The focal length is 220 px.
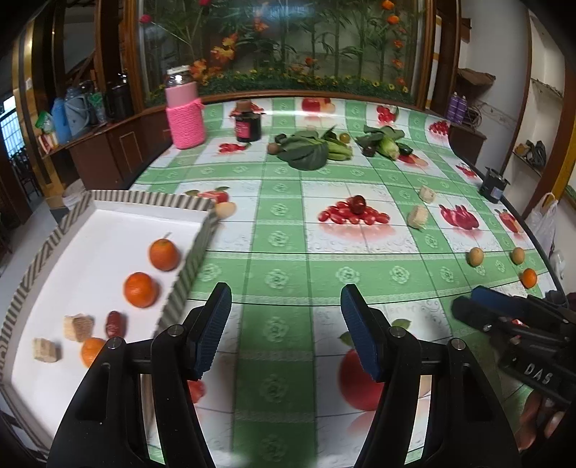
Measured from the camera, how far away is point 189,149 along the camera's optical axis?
1.405 feet

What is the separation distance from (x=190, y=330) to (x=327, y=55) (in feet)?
4.739

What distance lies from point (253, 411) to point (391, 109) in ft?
2.248

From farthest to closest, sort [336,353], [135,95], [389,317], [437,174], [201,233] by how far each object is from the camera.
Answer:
[135,95] → [437,174] → [201,233] → [389,317] → [336,353]

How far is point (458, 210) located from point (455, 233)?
0.074 metres

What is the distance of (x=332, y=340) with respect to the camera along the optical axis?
0.525 ft

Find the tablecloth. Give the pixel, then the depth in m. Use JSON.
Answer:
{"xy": [324, 274], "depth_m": 0.210}

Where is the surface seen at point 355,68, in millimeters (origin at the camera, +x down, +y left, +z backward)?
(-1022, -432, -1027)

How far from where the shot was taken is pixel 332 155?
1.223 feet

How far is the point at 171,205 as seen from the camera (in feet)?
0.788

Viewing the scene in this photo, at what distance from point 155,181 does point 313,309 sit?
33.3 centimetres

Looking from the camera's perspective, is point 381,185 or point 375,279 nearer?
point 375,279

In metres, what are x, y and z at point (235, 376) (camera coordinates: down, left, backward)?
(0.105, 0.037, -0.138)

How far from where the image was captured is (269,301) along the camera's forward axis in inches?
7.39

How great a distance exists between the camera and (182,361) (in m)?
0.063

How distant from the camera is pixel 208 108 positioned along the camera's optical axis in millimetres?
523

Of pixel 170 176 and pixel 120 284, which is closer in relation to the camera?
pixel 120 284

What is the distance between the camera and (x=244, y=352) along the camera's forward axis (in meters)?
0.152
